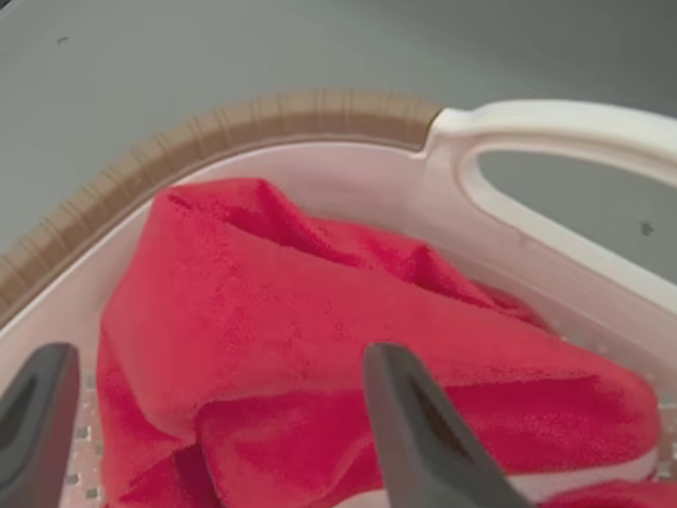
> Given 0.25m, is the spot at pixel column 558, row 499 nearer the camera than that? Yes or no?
yes
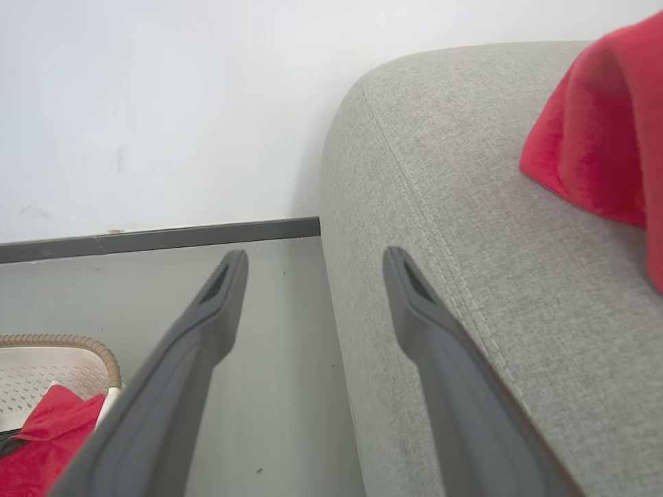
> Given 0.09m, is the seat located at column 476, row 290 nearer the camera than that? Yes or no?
no
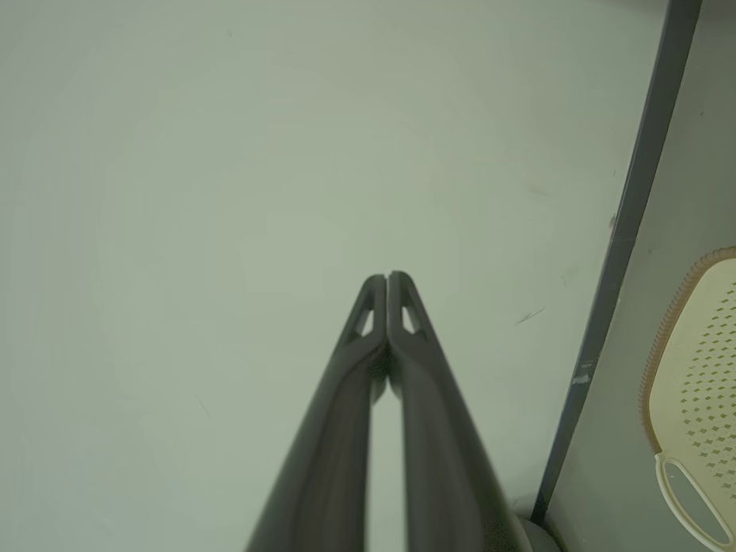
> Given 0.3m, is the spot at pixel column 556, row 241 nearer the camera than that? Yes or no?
no
